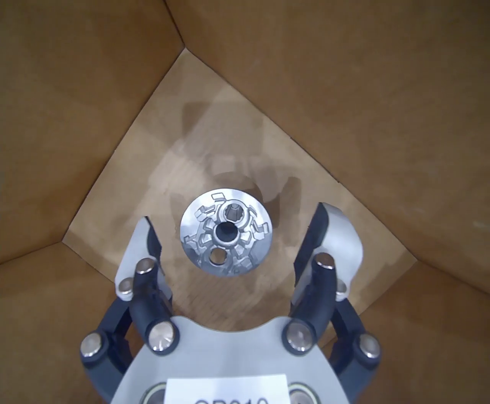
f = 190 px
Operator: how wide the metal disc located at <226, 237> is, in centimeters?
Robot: 6.0
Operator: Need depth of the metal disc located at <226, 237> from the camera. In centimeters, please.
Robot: 12.0
